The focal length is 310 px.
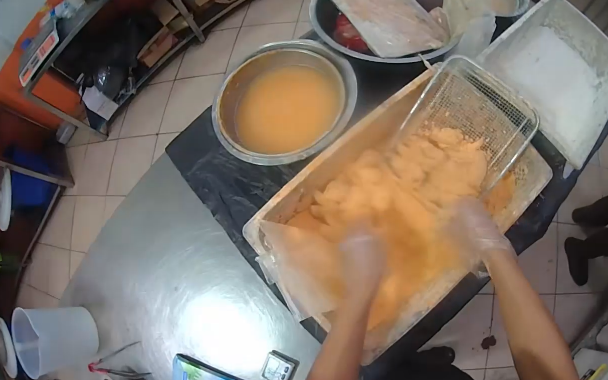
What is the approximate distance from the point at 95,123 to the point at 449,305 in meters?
2.239

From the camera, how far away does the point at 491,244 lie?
14.63 inches

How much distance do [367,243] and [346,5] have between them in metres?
0.553

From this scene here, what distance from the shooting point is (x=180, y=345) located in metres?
0.671

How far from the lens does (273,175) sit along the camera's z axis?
73.0 cm

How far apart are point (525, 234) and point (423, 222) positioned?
0.251 meters

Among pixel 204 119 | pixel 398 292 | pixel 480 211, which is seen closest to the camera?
pixel 480 211

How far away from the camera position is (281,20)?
70.64 inches

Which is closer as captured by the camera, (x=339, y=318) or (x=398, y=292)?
(x=339, y=318)

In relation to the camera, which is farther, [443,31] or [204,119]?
[204,119]

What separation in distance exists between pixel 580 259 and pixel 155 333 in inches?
77.15

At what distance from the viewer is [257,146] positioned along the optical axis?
712 millimetres

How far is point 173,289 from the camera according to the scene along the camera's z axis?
2.350ft

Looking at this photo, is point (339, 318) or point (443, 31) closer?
point (339, 318)

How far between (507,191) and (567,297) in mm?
1265

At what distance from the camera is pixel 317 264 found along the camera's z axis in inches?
21.41

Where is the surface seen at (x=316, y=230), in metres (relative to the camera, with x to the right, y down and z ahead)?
(0.026, 0.082, 0.629)

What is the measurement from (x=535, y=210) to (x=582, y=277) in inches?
47.01

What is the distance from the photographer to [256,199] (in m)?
0.710

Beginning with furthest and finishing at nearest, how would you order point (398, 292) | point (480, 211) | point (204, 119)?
point (204, 119), point (398, 292), point (480, 211)

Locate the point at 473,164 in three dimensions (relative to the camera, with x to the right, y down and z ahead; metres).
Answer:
(0.330, -0.059, 0.543)

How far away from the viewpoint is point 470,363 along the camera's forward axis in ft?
3.761

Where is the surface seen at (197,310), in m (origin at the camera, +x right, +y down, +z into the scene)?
(-0.275, 0.284, 0.692)
